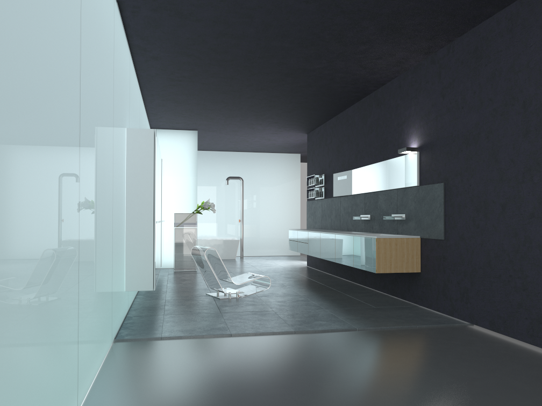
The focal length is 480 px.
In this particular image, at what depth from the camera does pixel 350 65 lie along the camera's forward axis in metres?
7.63

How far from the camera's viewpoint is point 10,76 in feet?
6.32

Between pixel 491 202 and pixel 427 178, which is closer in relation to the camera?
pixel 491 202

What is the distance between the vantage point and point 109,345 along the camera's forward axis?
4.89 m

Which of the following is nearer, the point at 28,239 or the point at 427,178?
the point at 28,239

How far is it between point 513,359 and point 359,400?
2.02 m

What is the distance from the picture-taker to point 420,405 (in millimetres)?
3451

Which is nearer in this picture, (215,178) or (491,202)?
(491,202)

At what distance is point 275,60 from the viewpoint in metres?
7.38

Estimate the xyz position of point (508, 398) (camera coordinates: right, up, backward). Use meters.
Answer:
(1.81, -1.48, -3.59)

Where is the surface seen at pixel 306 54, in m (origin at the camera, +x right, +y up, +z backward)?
(0.53, 2.20, -7.12)

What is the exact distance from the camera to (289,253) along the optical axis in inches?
687

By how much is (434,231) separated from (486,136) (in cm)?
167

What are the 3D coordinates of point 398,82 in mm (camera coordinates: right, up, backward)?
(2170, 2050, -8184)

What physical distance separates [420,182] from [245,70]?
3338 mm

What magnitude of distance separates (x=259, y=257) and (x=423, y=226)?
9.98 m

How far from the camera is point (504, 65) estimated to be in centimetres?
555

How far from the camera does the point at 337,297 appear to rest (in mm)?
8106

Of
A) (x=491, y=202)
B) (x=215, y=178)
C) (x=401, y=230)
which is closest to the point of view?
(x=491, y=202)

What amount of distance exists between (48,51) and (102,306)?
8.68 ft

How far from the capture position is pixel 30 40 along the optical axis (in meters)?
2.19

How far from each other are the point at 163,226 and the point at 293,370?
7.38 m

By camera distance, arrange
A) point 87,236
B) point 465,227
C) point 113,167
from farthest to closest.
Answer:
point 465,227
point 113,167
point 87,236
